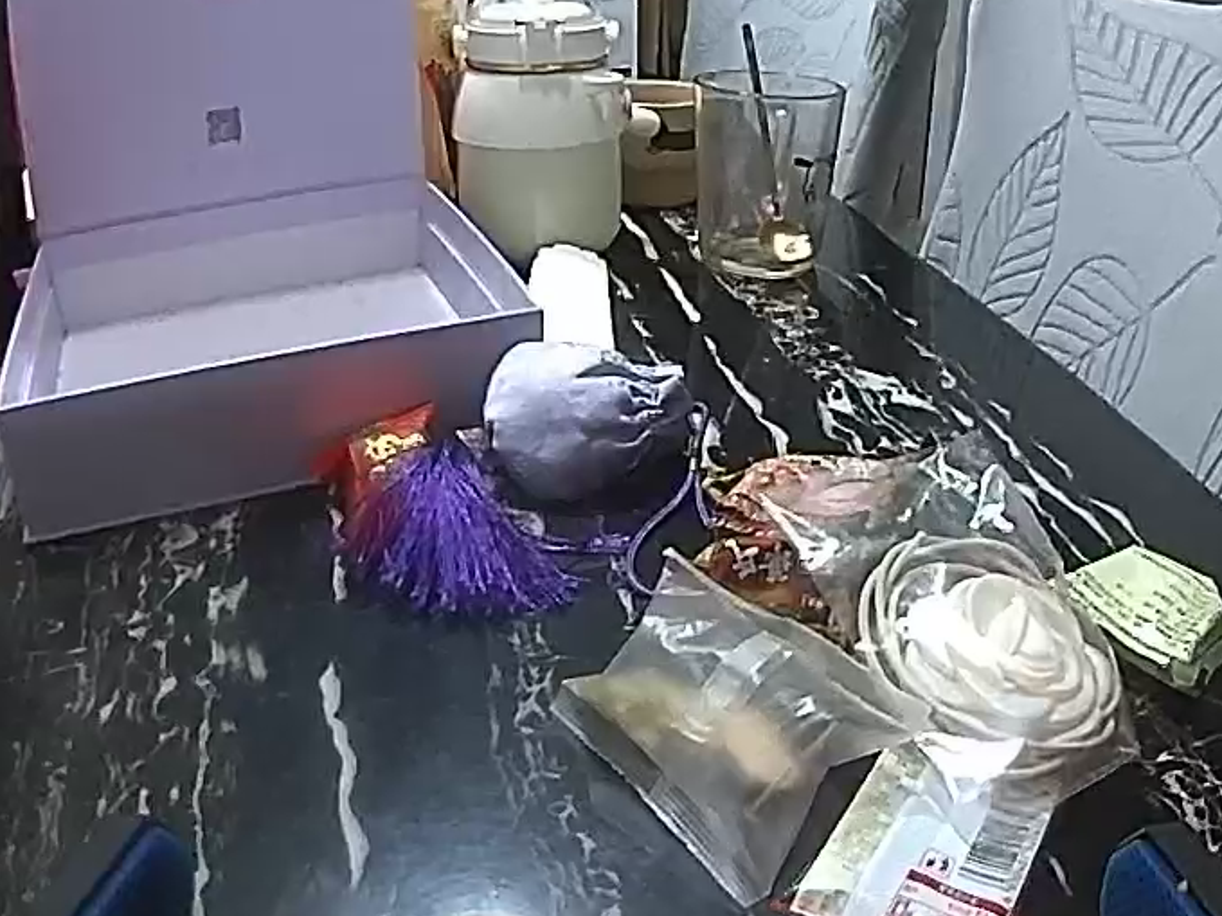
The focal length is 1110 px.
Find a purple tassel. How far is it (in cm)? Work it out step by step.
Position in the image: (436, 542)
Edge pixels: (400, 601), (507, 513)
Span in pixels = √((507 - 400)² + (601 - 513)²) = 139 px
Actual span ≈ 4.7 cm
Depth = focal length · actual span / span in pixels = 1110 · 4.7 / 139 = 37.5 cm
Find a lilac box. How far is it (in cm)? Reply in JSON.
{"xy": [256, 274], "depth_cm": 58.7}
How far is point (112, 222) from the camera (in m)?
0.542
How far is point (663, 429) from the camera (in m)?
0.431
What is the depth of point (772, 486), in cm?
35.8
